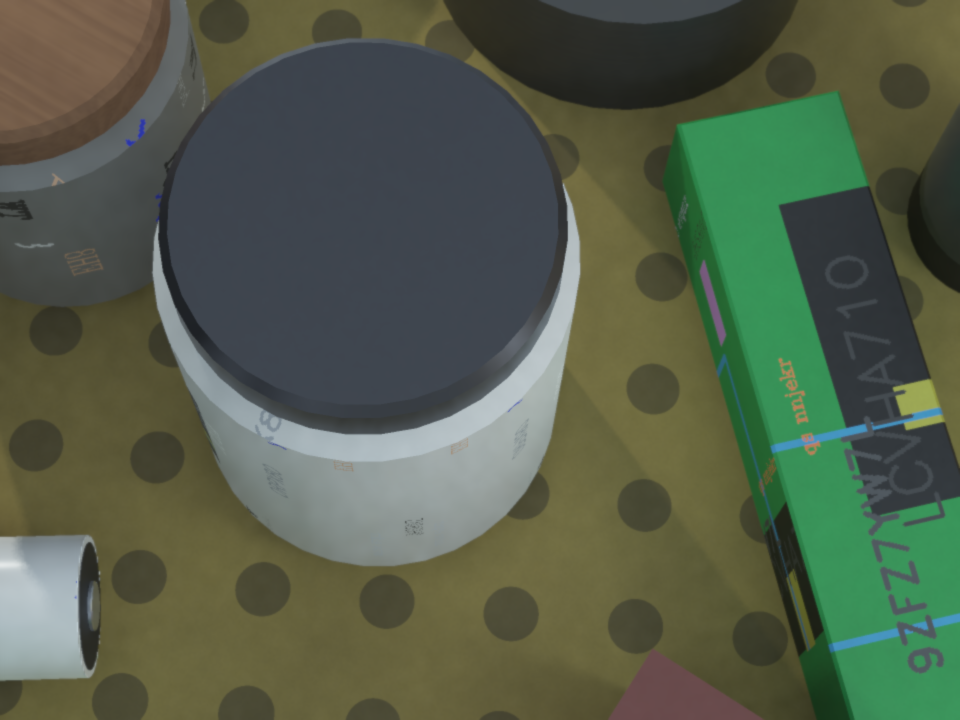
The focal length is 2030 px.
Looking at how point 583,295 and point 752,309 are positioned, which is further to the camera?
point 583,295

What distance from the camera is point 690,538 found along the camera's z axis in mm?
497

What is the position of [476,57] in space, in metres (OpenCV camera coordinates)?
(-0.001, -0.080, 0.536)

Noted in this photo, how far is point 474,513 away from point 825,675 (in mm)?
88

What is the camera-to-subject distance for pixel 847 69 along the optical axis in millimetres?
537

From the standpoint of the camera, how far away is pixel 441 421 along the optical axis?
1.301ft

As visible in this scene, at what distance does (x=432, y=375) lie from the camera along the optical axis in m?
0.38

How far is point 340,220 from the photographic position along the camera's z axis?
0.39 metres

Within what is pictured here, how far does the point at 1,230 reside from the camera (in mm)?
459

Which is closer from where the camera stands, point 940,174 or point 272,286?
point 272,286

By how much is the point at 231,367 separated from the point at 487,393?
0.164 feet

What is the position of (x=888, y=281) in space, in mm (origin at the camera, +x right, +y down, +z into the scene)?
(96, -19, 480)

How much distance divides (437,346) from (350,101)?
0.05 meters

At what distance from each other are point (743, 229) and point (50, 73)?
6.53 inches

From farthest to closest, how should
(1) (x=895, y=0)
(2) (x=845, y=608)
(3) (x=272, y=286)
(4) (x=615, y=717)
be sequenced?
(1) (x=895, y=0)
(2) (x=845, y=608)
(4) (x=615, y=717)
(3) (x=272, y=286)

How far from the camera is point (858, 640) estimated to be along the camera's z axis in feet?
1.49

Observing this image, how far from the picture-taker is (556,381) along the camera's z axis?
43.6cm
